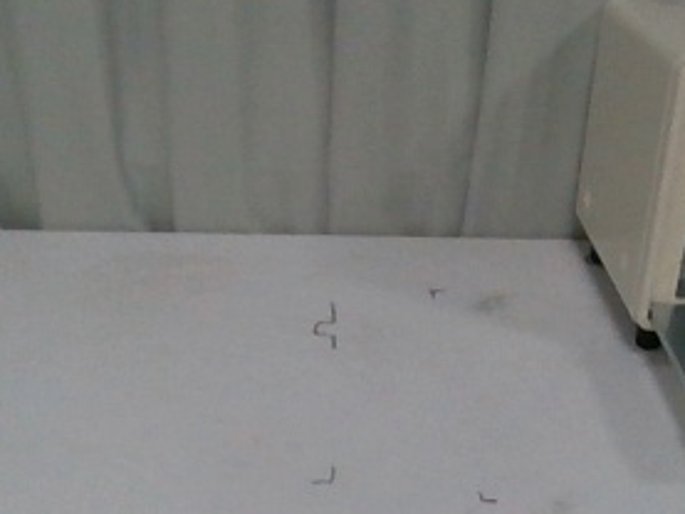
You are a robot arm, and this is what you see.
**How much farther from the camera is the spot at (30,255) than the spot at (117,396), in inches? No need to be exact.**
8 in.

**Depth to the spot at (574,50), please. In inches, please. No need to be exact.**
30 in.

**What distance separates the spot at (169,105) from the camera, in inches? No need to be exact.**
32 in.

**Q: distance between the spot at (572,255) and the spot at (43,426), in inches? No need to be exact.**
18 in.

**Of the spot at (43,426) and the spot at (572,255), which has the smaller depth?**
The spot at (43,426).

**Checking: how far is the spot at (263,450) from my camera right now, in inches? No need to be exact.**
22 in.

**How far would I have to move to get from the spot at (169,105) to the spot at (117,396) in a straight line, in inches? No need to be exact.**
11 in.

